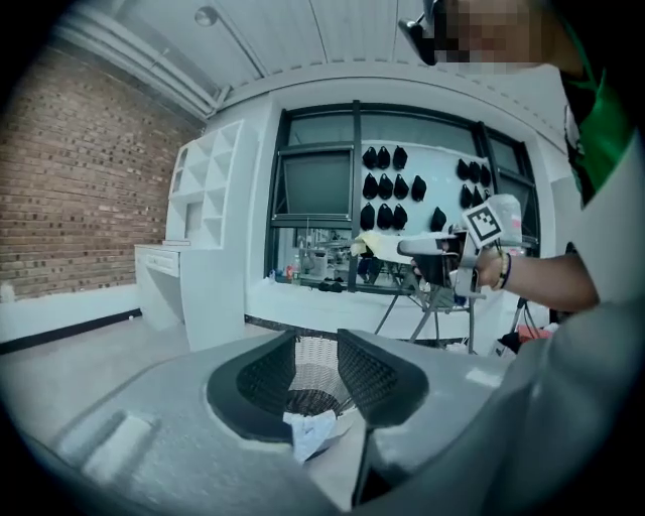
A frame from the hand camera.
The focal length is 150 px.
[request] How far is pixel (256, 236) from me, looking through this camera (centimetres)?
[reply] That's 143.0 centimetres.
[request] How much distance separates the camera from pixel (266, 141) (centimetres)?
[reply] Roughly 134.8 centimetres from the viewpoint.
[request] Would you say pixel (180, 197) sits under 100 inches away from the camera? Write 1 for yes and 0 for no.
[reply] 1
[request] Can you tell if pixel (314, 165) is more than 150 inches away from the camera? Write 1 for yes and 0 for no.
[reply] 0
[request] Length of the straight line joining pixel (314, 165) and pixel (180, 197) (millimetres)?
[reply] roughly 1505 millimetres
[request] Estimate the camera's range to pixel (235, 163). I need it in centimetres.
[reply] Approximately 103.5 centimetres.
